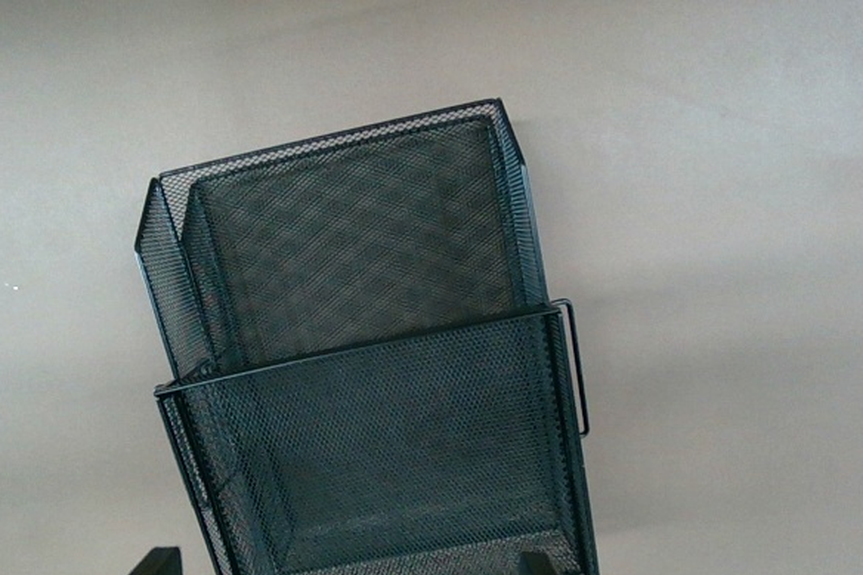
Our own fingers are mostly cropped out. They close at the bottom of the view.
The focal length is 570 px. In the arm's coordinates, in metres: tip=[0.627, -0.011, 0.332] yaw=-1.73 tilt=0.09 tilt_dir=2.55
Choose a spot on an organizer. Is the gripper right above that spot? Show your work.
Organizer: pixel (379, 466)
Going straight down, the gripper lands at: (392, 350)
Error right in the picture ≈ -0.013 m
Error up in the picture ≈ -0.104 m
Picture right, in the arm's axes = (cos(yaw), sin(yaw)) = (cos(-1.73), sin(-1.73)) = (-0.159, -0.987)
Picture up, in the arm's axes = (-sin(yaw), cos(yaw)) = (0.987, -0.159)
Move = error right × picture right + error up × picture up = -0.013 × (-0.159, -0.987) + (-0.104) × (0.987, -0.159) = (-0.101, 0.029) m
Target = tip + move = (0.627, -0.011) + (-0.101, 0.029) = (0.526, 0.018) m
Length of the move = √((-0.101)² + 0.029²) = 0.105 m
Lined up (within 0.02 m)? 0.105 ≥ 0.02, so no
